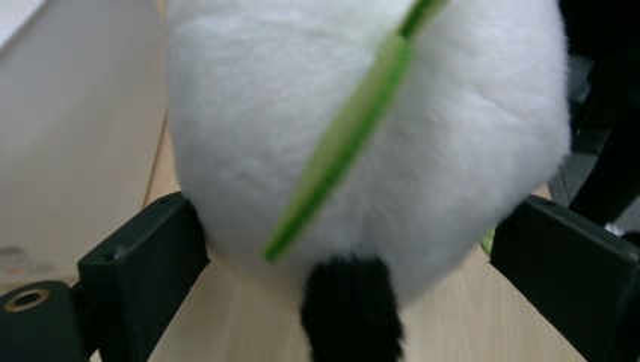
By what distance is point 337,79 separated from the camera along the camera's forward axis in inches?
2.67

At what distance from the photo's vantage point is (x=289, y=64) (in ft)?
0.227

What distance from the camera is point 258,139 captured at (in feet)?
0.225

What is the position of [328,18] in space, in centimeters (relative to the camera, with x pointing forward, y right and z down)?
(7.0, 0.2, -3.5)

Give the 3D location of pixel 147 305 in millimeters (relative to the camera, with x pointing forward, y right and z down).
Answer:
(66, -35, 25)

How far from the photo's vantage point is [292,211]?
0.068m

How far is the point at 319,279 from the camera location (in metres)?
0.070

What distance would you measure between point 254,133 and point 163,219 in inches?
1.12

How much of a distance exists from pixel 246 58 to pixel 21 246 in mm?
178

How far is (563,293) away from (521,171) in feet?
0.097

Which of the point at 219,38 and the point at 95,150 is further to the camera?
the point at 95,150

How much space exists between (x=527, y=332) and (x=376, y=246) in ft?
0.656

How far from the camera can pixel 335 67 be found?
0.224 feet

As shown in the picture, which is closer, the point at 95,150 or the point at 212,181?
the point at 212,181

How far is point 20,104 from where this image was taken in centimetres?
13.2

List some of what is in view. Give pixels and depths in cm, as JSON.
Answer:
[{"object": "green felt leaf", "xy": [343, 142], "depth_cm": 6.6}]

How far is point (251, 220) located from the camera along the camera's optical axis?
2.86 inches

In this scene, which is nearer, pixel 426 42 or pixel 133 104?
pixel 426 42
